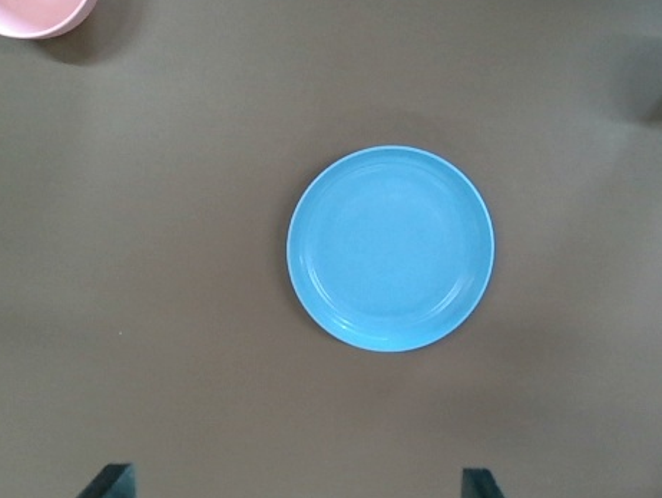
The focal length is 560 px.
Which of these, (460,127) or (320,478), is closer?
(460,127)

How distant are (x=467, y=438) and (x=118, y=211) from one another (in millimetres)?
429

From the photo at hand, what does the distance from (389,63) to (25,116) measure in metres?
0.352

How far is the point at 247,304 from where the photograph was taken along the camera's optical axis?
56.3cm

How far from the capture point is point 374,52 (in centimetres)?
52.9

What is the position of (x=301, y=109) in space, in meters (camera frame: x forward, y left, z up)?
(0.537, 0.028, 0.132)

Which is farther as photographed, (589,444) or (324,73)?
(589,444)

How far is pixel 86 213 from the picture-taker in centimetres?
55.3

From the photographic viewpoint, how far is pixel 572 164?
0.539 metres

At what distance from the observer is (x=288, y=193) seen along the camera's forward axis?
0.548m

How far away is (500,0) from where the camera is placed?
522 mm

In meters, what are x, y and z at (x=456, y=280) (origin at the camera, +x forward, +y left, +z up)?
(0.548, -0.124, -0.032)

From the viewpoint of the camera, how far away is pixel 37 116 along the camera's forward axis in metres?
0.542

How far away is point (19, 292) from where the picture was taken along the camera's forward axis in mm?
564

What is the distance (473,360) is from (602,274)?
0.156 metres

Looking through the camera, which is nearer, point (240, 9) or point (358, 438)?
point (240, 9)

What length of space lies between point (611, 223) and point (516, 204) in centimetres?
9.7

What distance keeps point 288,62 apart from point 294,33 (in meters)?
0.026

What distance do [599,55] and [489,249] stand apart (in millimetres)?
209

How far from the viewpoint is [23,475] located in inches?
23.29

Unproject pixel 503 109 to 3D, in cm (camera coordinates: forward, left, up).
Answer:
(53.4, -16.5, 13.3)
